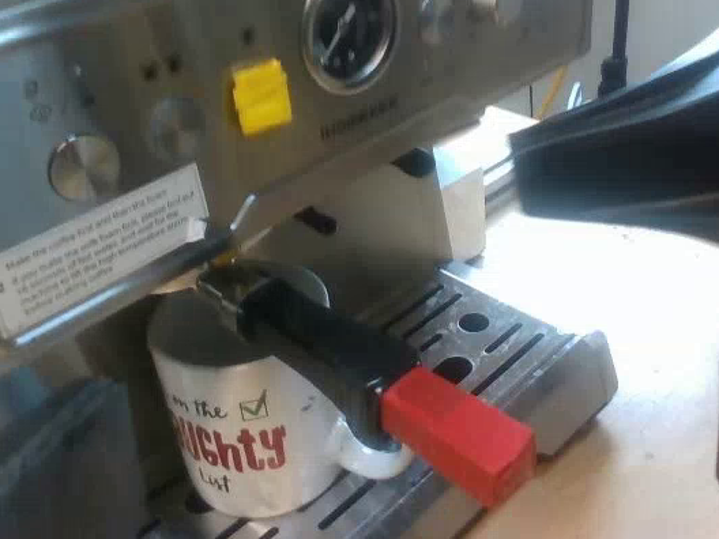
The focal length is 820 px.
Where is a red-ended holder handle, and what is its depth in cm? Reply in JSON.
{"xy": [481, 449], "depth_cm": 23.6}
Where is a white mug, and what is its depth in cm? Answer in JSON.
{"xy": [263, 440], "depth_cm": 36.1}
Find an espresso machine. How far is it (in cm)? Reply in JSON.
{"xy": [209, 75], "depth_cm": 24.5}
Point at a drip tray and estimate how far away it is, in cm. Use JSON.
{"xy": [550, 376], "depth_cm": 45.7}
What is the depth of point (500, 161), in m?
0.726
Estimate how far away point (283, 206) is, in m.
0.286
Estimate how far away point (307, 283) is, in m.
0.371
